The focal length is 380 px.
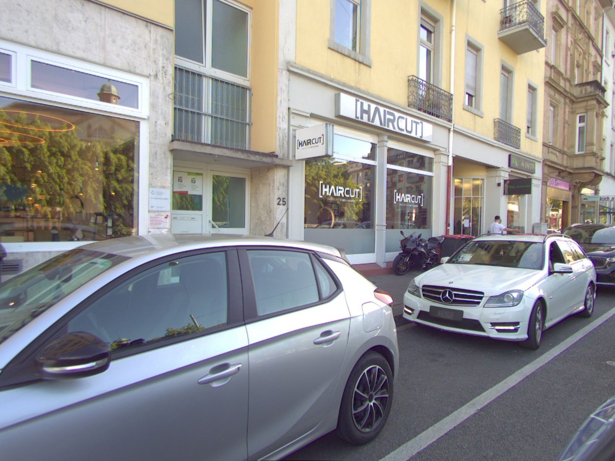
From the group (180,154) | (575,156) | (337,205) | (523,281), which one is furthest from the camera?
(575,156)

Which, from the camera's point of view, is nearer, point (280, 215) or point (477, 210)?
point (280, 215)

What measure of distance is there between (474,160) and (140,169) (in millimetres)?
13401

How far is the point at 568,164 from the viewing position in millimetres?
20424

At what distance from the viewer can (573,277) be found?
594 centimetres

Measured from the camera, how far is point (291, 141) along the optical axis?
794 cm

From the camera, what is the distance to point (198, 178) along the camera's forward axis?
7466mm

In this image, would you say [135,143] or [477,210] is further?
[477,210]

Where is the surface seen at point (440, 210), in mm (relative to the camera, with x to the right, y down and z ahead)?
(4192, -618, 12203)

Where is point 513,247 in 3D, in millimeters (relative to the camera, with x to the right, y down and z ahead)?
(4089, 325, 7718)

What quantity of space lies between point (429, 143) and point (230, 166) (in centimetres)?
653

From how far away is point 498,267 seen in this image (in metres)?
5.54

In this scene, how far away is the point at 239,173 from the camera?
26.6 ft

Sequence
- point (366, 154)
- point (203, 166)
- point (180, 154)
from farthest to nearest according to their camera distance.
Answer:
point (366, 154) → point (203, 166) → point (180, 154)

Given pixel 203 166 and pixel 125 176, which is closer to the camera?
pixel 125 176

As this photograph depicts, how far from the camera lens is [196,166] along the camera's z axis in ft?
24.3

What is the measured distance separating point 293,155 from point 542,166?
15.4m

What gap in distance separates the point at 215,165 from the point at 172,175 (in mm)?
930

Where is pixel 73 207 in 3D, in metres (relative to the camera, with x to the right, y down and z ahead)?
(-6.45, -0.62, 10.28)

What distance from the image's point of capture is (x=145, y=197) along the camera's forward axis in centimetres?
597

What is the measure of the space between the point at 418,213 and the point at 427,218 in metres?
1.58

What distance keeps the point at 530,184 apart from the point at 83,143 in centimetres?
1808

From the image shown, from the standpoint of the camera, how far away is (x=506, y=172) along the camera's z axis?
15.5 meters
